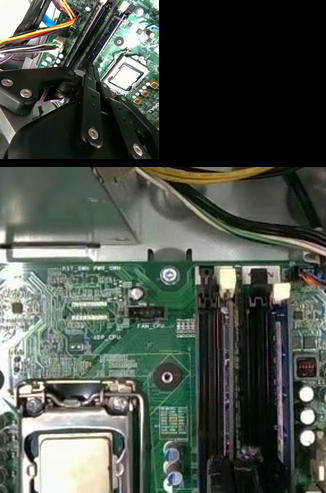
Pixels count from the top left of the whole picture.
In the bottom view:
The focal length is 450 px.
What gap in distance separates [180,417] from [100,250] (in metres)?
0.081

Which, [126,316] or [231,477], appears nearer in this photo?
[231,477]

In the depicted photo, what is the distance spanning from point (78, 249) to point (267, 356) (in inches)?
3.66

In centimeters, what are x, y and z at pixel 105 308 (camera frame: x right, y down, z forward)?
(-2.4, -0.9, 19.6)

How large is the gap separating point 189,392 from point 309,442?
54 mm

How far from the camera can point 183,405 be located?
0.195m

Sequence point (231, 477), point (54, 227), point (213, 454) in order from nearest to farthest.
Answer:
point (231, 477) → point (54, 227) → point (213, 454)

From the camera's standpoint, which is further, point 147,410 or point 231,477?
point 147,410

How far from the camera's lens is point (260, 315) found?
0.596 feet

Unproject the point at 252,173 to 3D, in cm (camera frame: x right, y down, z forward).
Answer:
(3.2, -5.7, 15.8)

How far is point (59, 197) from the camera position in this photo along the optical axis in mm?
125

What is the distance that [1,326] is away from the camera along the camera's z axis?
19.8 centimetres

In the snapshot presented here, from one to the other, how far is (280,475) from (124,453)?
0.064 metres

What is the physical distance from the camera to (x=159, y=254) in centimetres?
20.4

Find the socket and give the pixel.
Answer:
(74, 470)

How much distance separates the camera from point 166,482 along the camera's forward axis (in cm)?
19.6

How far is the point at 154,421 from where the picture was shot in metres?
0.196

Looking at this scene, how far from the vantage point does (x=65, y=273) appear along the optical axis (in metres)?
0.197
